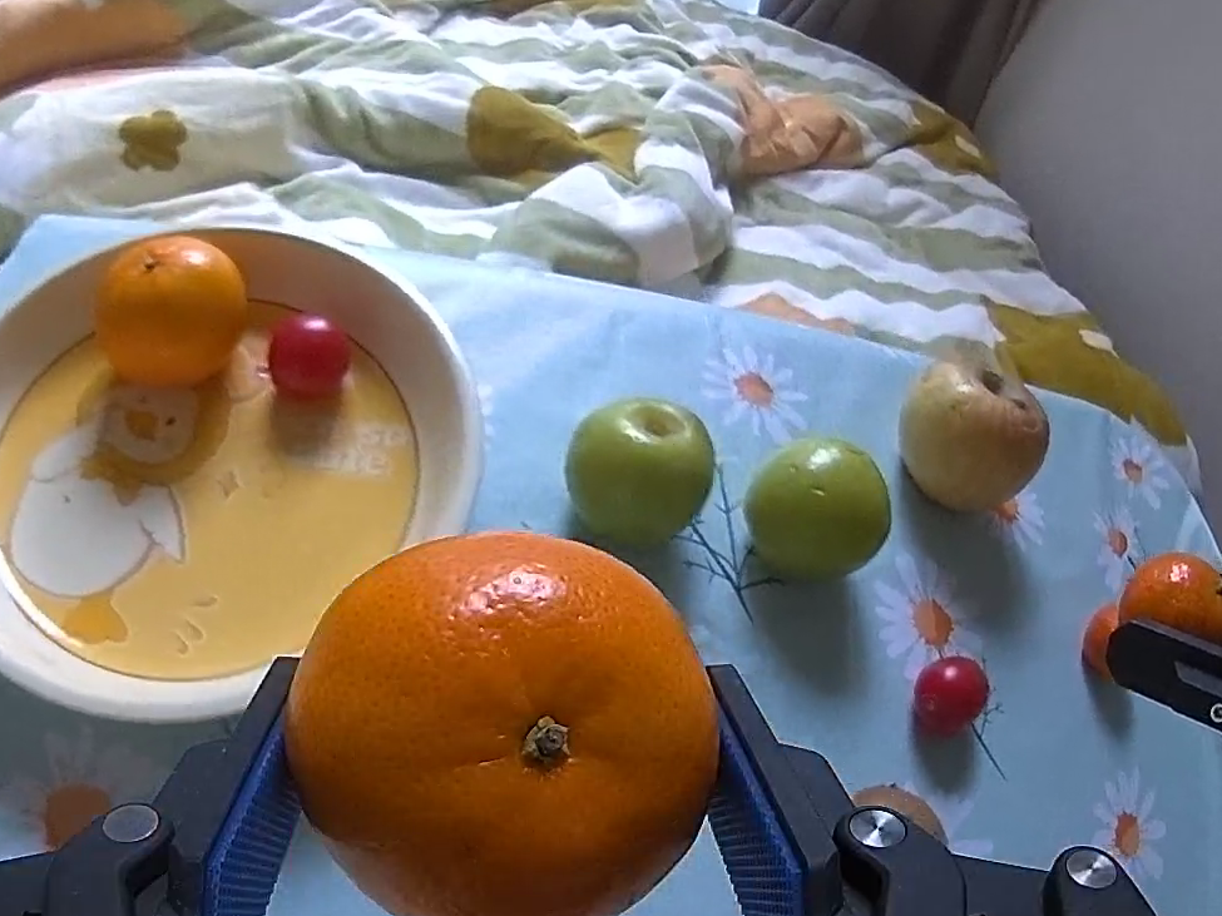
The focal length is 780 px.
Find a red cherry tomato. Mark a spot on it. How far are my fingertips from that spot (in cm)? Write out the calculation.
Where the fingertips would meet: at (507, 679), depth ≈ 13.1 cm
Red cherry tomato: at (307, 347), depth ≈ 26.7 cm
Ahead = object depth − fingertip depth = 26.7 − 13.1 = 13.6 cm
Right of the fingertips ≈ -7.1 cm
Down from the fingertips ≈ -8.1 cm
Total distance = √(ahead² + right² + down²) = √(13.6² + (-7.1)² + (-8.1)²) = 17.3 cm
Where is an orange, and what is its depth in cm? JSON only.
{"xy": [501, 738], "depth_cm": 8.0}
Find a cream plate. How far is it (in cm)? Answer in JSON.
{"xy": [0, 370], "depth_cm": 24.7}
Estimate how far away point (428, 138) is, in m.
0.667
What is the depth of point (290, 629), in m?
0.233
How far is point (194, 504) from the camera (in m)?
0.252
